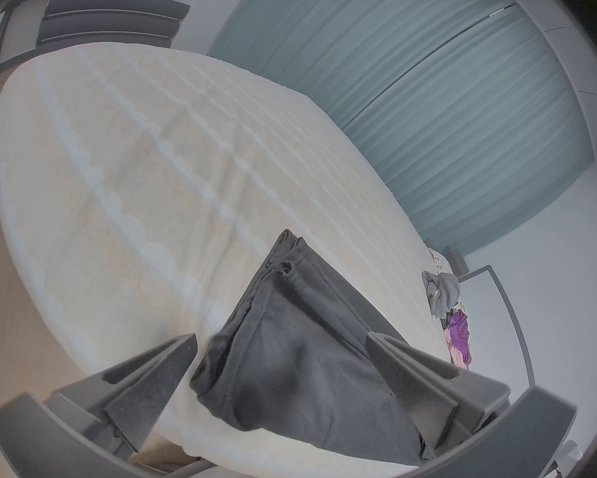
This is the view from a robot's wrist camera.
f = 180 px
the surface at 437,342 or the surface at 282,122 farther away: The surface at 437,342
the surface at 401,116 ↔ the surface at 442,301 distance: 138 cm
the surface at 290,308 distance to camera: 15 cm
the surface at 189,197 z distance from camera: 14 cm
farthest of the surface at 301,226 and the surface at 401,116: The surface at 401,116
